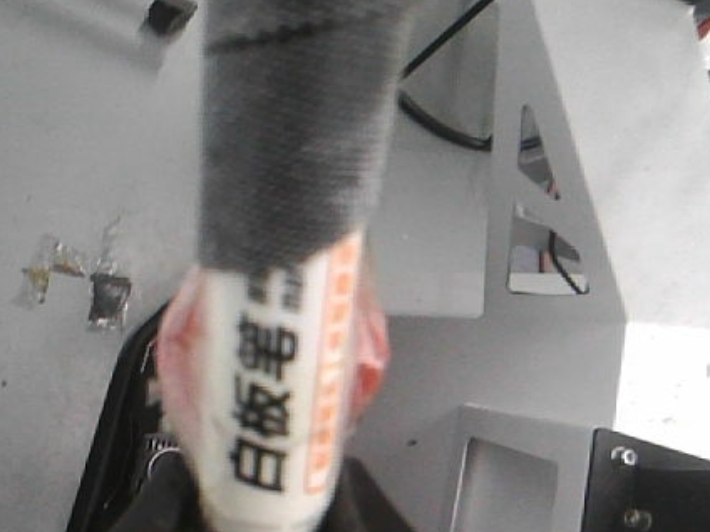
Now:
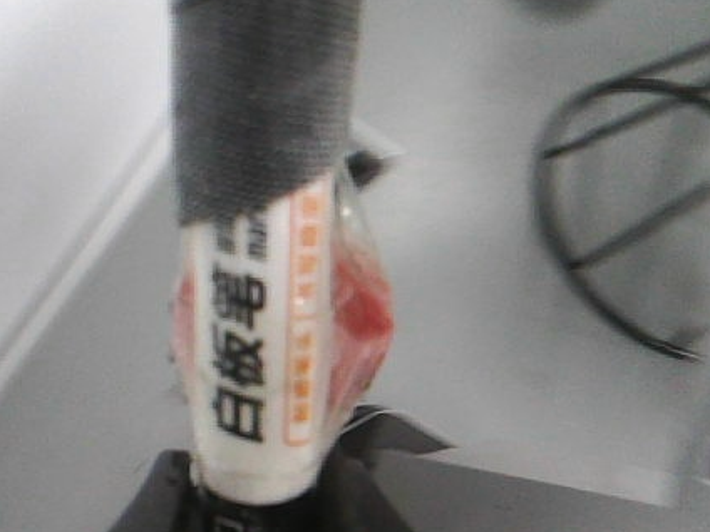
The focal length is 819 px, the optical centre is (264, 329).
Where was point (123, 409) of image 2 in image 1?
out of view
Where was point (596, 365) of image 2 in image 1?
[420, 173]
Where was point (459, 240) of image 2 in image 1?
hidden
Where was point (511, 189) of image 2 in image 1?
hidden
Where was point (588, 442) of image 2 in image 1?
[422, 248]
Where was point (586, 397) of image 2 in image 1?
[415, 206]
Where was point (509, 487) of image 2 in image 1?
hidden
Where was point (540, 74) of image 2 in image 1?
out of view
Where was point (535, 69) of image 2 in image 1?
out of view
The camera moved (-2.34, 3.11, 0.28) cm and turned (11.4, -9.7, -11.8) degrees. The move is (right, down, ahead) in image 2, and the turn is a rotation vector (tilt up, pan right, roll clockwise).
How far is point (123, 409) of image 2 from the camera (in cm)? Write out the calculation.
Match in image 1: out of view, so can't triangulate
Depth ≈ 105.3 cm
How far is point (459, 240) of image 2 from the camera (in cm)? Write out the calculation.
Match in image 1: hidden, so can't triangulate
Depth ≈ 129.9 cm
